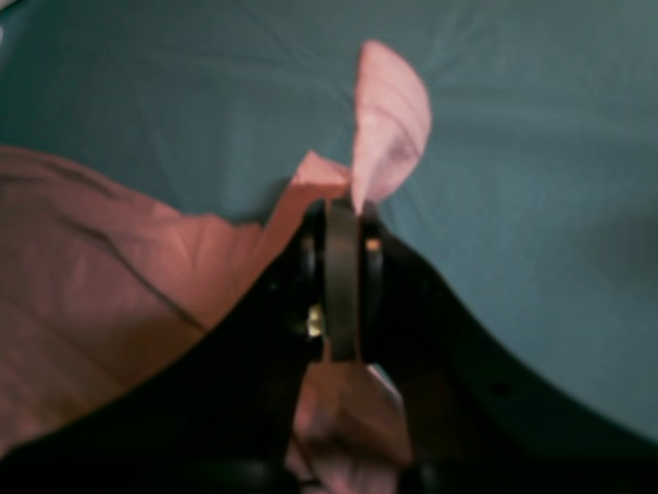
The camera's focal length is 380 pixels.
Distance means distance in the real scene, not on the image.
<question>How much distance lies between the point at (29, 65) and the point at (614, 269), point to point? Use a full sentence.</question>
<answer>The point at (614, 269) lies at a distance from the point at (29, 65) of about 0.579 m.</answer>
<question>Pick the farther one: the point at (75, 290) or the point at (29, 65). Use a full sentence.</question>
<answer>Of the two, the point at (75, 290) and the point at (29, 65), the farther is the point at (29, 65).</answer>
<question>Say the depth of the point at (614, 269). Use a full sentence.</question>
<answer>From the look of it, the point at (614, 269) is 0.179 m from the camera.</answer>
